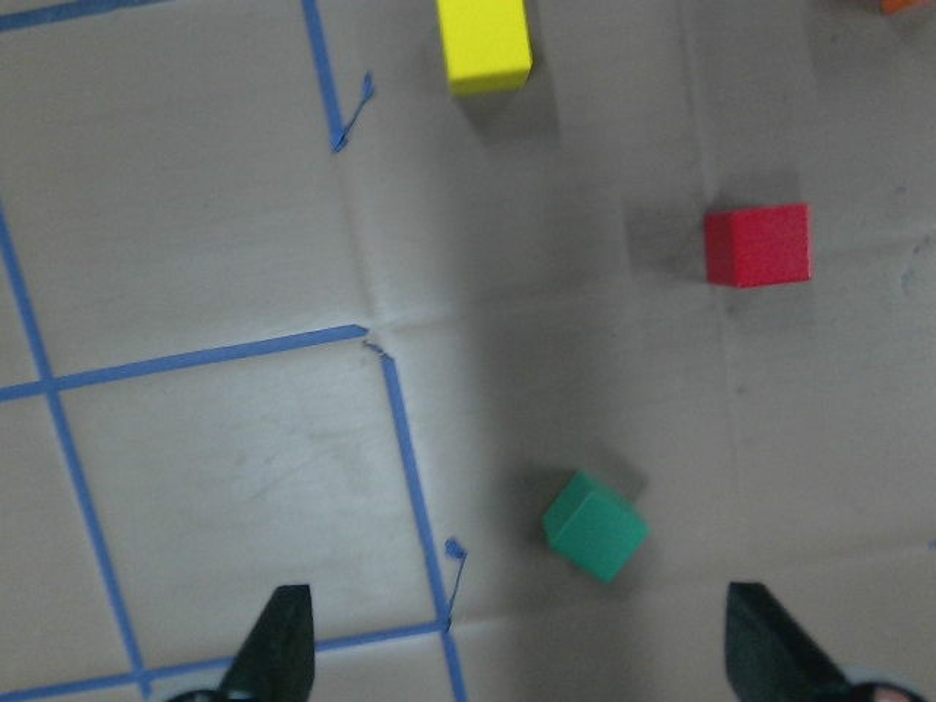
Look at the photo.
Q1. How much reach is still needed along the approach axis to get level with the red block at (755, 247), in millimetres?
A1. Roughly 279 mm.

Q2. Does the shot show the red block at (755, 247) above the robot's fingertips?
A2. Yes.

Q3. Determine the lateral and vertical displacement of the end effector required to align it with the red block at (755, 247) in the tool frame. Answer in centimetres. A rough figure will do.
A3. Right 16 cm, then up 9 cm.

